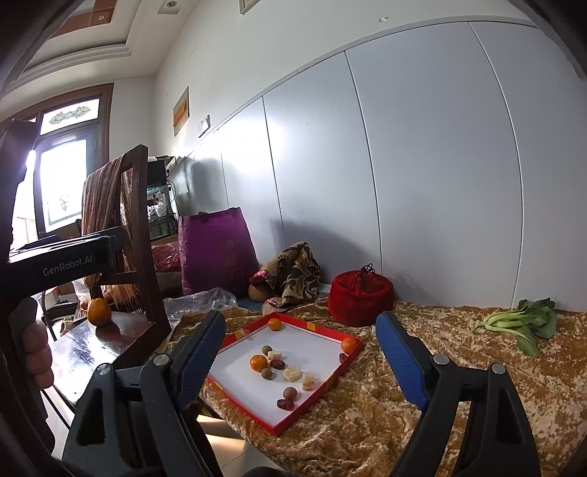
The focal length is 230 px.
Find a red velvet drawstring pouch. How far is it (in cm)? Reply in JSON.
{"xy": [359, 295], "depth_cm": 50.3}
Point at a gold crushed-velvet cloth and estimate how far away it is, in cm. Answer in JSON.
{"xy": [355, 433], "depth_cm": 23.3}
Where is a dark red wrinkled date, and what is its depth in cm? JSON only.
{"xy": [286, 404], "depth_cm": 29.9}
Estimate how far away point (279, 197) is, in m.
0.817
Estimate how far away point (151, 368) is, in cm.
6.4
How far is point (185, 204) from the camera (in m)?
1.540
